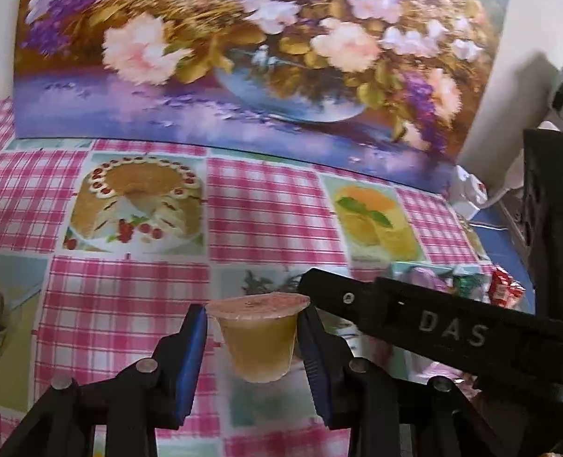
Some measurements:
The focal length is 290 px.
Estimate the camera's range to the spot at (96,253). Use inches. 6.9
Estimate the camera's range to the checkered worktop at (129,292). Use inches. 6.7
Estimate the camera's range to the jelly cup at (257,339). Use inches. 4.1
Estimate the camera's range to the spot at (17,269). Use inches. 5.5
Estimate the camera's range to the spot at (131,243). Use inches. 7.5
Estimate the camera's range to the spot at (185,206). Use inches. 9.0
